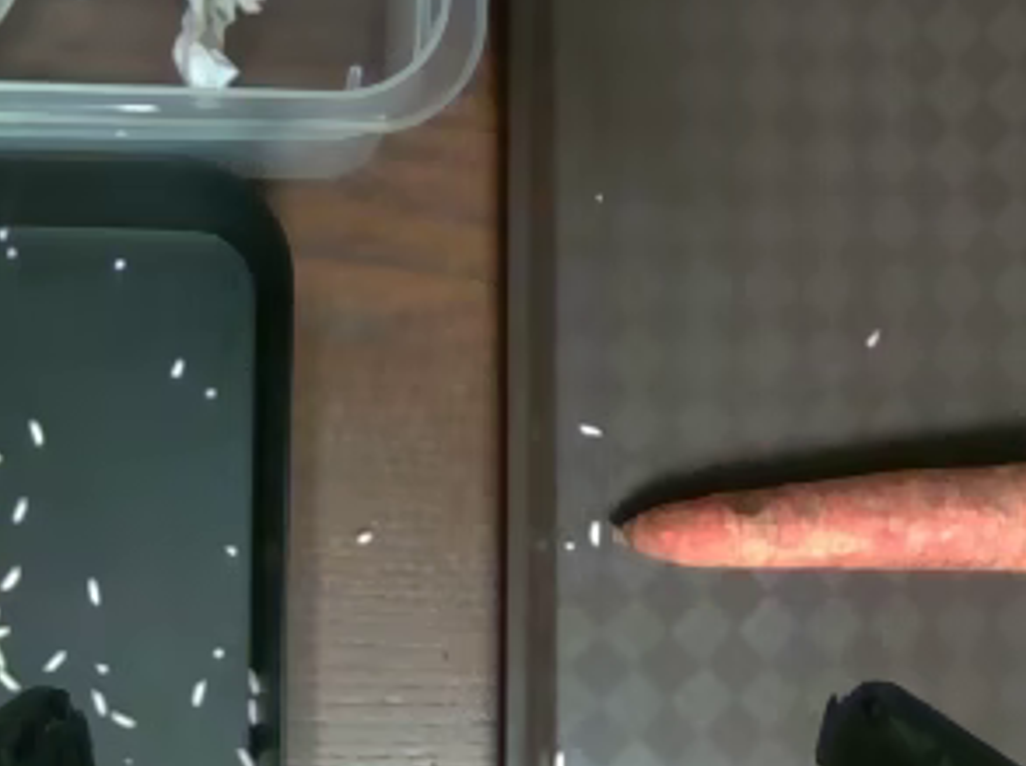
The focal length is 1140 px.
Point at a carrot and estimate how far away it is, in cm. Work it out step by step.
Pixel: (1020, 519)
Opposite edges: (882, 473), (882, 568)
Apparent size = 568 - 473 = 95 px
Real size ~ 2.3 cm
Depth = focal length * real size / apparent size = 1140 * 2.3 / 95 = 27.6 cm
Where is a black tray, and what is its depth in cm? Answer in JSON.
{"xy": [141, 285], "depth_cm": 27.8}
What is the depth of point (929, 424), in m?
0.299
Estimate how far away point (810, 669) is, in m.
0.292
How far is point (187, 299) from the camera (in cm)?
27.9
